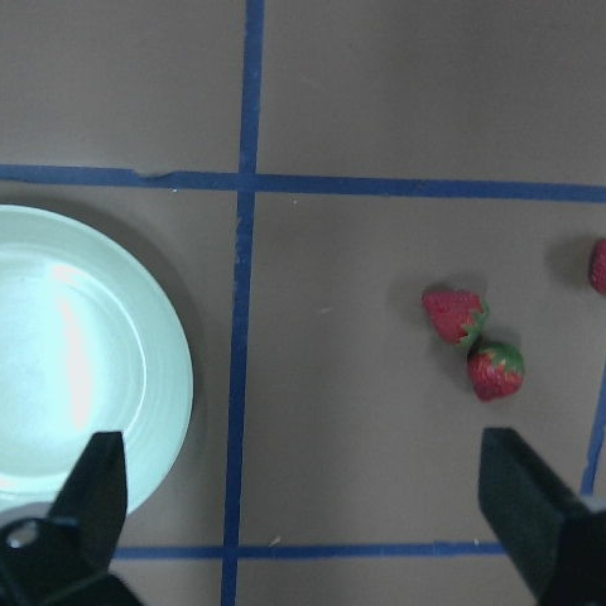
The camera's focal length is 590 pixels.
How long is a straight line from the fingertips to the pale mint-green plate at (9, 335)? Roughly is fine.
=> It measures 0.24 meters.
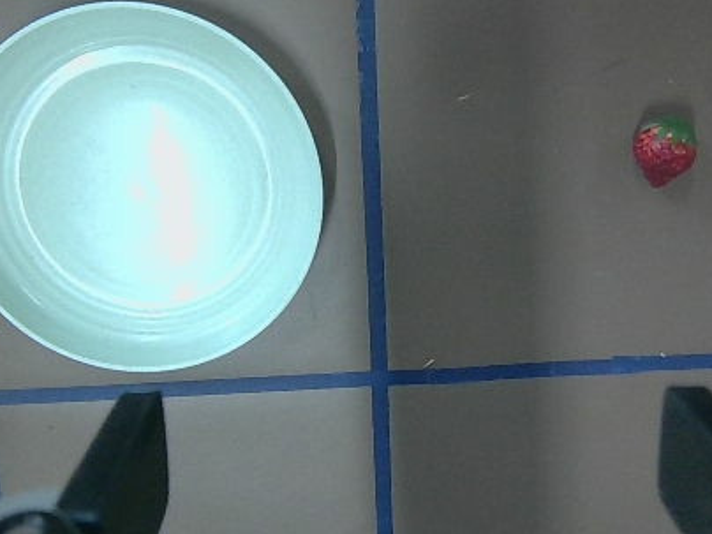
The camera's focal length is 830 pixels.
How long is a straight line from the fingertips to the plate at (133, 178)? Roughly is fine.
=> It measures 0.32 meters.
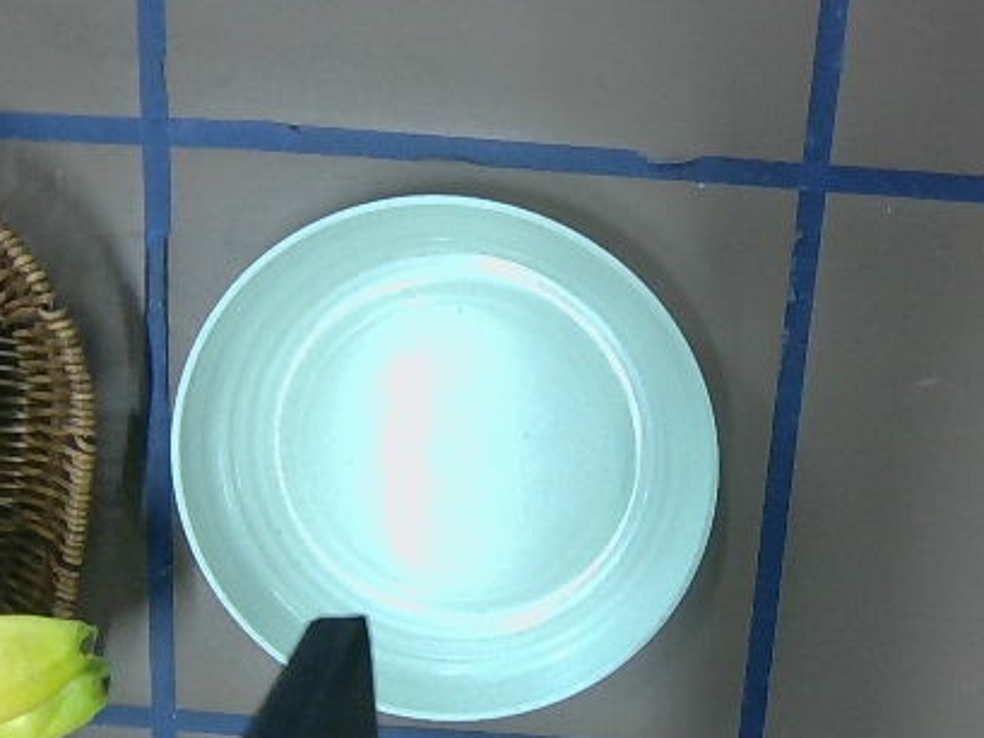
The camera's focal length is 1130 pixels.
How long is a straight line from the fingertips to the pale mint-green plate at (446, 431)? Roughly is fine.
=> It measures 0.28 meters.
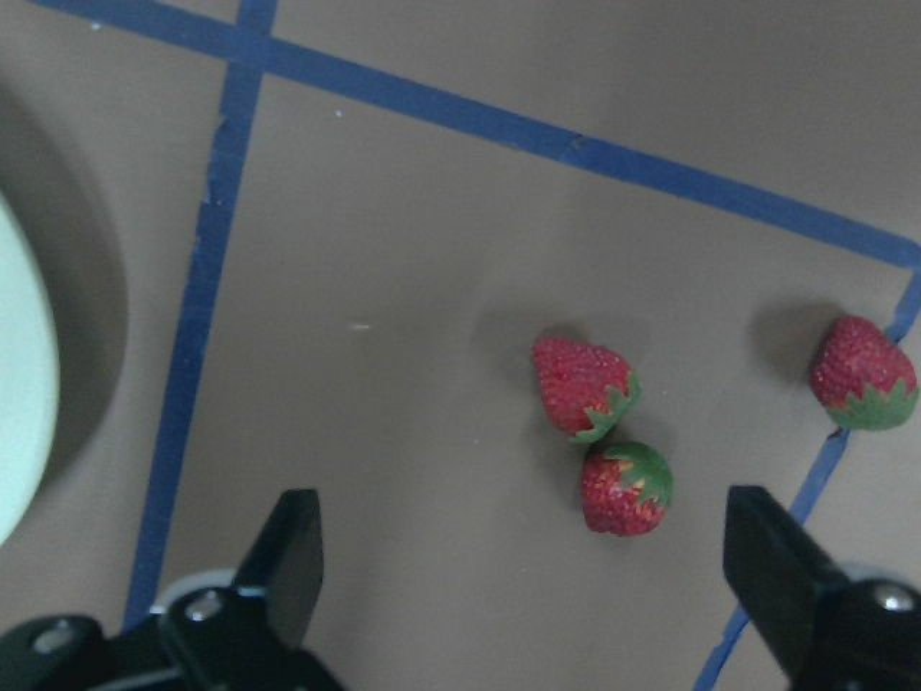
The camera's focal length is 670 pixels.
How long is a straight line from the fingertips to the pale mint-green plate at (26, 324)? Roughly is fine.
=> It measures 0.14 meters.
